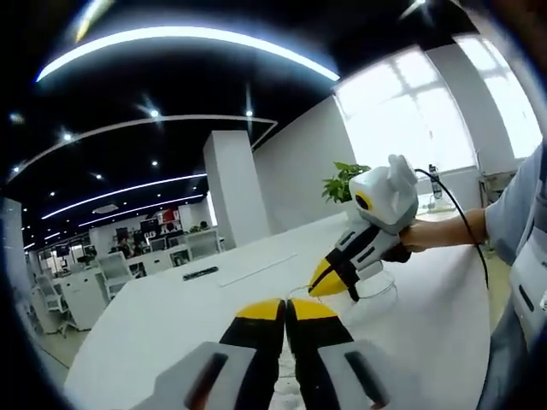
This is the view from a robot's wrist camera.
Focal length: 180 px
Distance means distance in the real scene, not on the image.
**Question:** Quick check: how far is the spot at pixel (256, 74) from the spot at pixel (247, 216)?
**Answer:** 2.20 metres

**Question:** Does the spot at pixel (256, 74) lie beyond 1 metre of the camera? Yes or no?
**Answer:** yes

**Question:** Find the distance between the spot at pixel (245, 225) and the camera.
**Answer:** 2.84 metres

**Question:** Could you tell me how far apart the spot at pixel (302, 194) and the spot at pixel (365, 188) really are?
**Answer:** 3.08 metres

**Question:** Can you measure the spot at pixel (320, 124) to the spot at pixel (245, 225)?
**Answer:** 2.03 metres

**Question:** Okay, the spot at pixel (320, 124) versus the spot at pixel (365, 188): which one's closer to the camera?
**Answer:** the spot at pixel (365, 188)

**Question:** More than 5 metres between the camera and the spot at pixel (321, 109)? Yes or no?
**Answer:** no

